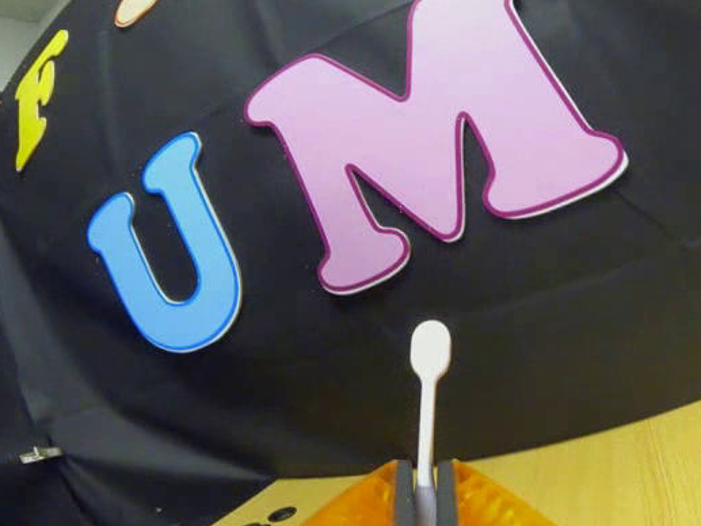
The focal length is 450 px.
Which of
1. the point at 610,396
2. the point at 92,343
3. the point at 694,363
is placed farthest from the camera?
the point at 92,343

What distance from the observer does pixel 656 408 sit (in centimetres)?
37.7

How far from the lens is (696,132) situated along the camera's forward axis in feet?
1.01

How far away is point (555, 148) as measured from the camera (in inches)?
14.91

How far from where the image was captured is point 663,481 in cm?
26.6

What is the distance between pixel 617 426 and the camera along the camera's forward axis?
404 millimetres

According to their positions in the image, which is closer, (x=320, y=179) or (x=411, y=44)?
(x=411, y=44)

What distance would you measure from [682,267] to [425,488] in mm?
391

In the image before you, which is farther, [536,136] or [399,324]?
[399,324]

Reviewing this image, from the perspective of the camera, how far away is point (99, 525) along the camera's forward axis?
719 mm

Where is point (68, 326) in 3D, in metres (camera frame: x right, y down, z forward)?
(-0.608, 0.145, 0.780)

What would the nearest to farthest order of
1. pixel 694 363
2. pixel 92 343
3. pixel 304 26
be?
1. pixel 694 363
2. pixel 304 26
3. pixel 92 343

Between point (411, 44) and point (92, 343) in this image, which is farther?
point (92, 343)

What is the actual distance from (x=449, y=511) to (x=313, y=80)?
492 millimetres

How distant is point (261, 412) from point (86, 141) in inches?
24.20

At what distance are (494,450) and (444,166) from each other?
1.309 ft

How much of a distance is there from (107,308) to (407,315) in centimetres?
55.5

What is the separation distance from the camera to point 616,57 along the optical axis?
0.33 m

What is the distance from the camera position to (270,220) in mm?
530

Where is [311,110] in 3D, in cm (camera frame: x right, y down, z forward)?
(-4.9, -19.9, 47.6)

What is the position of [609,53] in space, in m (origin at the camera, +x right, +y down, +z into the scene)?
(0.248, -0.242, 0.330)

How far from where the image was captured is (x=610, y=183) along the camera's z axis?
36.2 cm

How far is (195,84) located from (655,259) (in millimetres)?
627
